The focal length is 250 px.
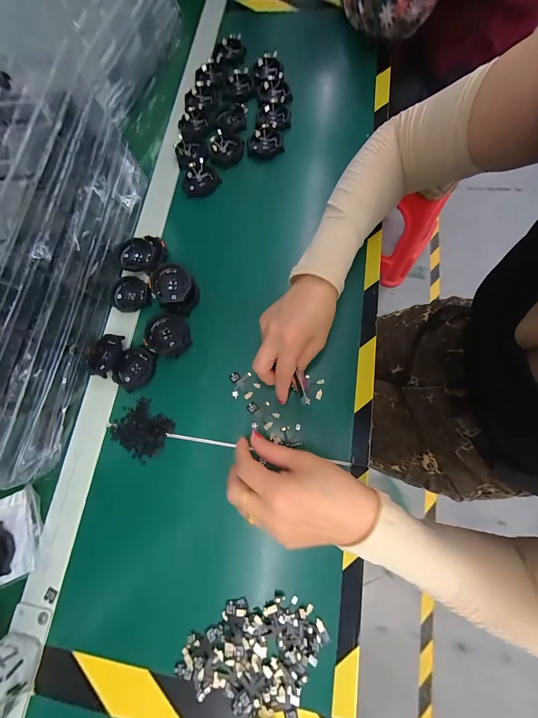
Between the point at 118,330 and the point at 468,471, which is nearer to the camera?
the point at 118,330

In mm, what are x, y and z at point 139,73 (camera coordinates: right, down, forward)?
(-231, -508, 466)

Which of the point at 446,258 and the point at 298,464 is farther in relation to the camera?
the point at 446,258

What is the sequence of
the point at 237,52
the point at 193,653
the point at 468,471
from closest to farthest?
the point at 193,653
the point at 468,471
the point at 237,52

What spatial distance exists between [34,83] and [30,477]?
0.43 metres

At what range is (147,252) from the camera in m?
0.35

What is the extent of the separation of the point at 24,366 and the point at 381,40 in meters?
0.69

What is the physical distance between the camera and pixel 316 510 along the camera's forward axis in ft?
0.62

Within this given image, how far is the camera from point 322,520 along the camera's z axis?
0.19m

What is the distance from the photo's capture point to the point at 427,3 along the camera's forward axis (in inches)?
14.46

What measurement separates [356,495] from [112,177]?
0.47m

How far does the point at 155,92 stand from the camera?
0.53 meters

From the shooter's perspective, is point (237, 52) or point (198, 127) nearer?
point (198, 127)

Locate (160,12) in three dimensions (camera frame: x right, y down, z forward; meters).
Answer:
(-0.184, -0.590, 0.447)

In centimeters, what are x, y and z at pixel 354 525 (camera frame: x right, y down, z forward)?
(6.5, 12.6, 18.8)

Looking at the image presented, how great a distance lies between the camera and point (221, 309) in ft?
1.86

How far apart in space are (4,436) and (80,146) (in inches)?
12.74

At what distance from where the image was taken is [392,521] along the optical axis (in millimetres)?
188

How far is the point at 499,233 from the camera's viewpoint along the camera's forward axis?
1.11 meters

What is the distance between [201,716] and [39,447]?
30.0 cm

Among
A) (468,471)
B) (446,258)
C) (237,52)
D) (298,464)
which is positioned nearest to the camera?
(298,464)

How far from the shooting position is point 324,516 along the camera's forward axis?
18.9 centimetres

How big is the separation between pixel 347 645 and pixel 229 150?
61.9 centimetres
